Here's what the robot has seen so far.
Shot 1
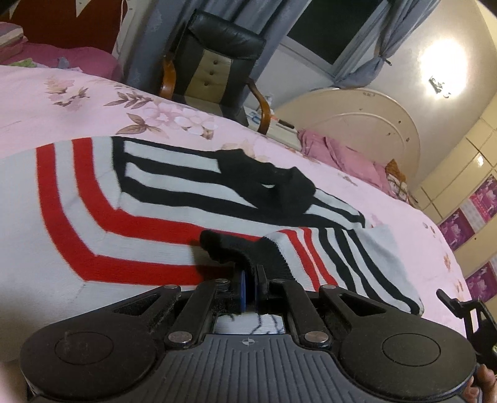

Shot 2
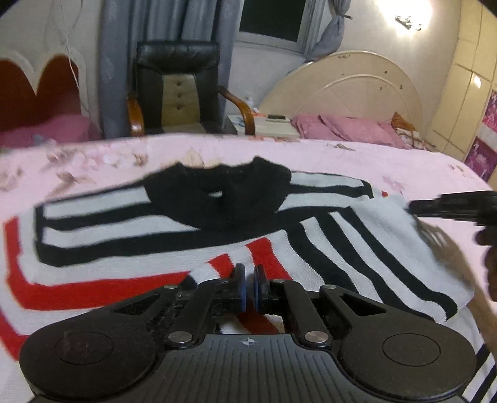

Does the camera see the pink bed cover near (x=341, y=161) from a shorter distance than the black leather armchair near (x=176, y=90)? yes
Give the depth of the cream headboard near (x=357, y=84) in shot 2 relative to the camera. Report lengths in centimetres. approx. 142.6 cm
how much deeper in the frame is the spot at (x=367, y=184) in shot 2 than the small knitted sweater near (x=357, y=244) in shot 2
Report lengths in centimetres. approx. 8.1 cm
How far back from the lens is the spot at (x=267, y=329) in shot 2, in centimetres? approx. 11.3 cm
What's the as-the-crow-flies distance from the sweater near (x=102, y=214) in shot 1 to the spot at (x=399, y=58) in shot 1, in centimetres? approx. 199.3 cm
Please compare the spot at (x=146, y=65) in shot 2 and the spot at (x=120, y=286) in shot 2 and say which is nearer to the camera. the spot at (x=120, y=286) in shot 2
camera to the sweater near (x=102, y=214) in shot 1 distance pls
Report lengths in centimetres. approx. 14.6 cm
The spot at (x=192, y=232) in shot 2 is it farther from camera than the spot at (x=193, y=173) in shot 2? no
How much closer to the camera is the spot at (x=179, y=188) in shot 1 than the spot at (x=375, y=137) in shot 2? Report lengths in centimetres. 128.5 cm
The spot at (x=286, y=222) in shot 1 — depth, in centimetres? approx. 25.7 cm
